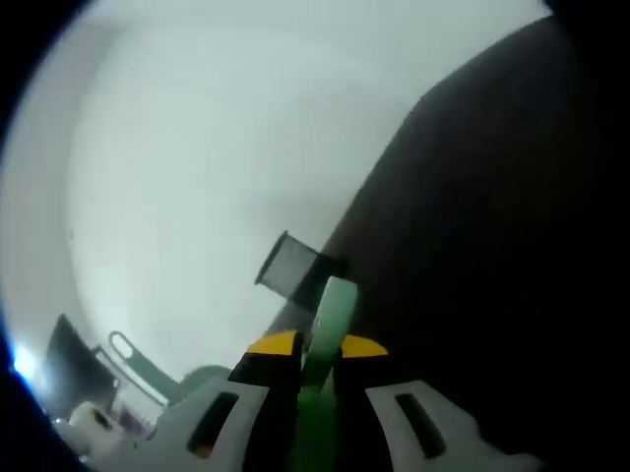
distance from camera to the spot at (x=354, y=68) in centimeters? A rough figure will do. Tell me briefly.
=> About 39 cm from the camera.
Tell me the distance from the viewpoint to the spot at (x=459, y=164). Give it in centimeters. A rough figure will do. Tell me briefly.
=> The depth is 13 cm.
Which is further off, the spot at (x=159, y=253) or the spot at (x=147, y=185)? Tell me briefly.
=> The spot at (x=159, y=253) is further away.
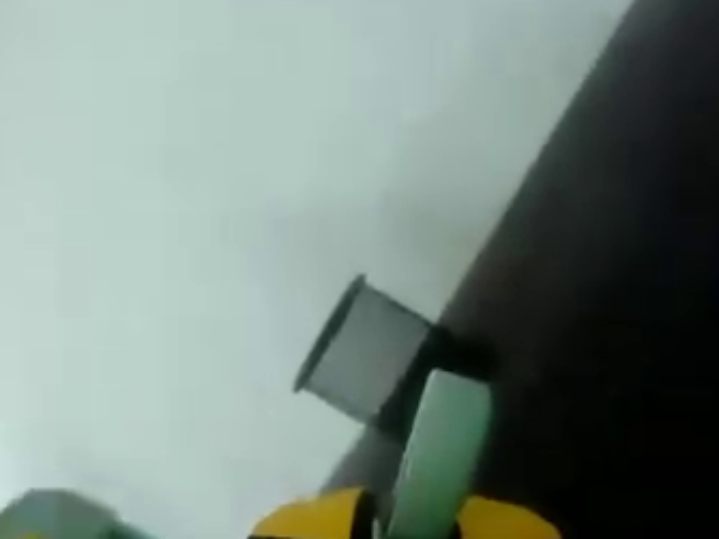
distance from camera to the spot at (x=310, y=275) in centimeters? A rough figure will do. Tell me briefly.
=> About 57 cm from the camera.
Tell me the distance from the viewpoint to the spot at (x=95, y=104). Give it in centimeters. A rough figure will do. Tell me briefly.
=> The depth is 57 cm.
Which is further off, the spot at (x=136, y=290) or the spot at (x=301, y=123)? Tell me briefly.
=> The spot at (x=136, y=290) is further away.
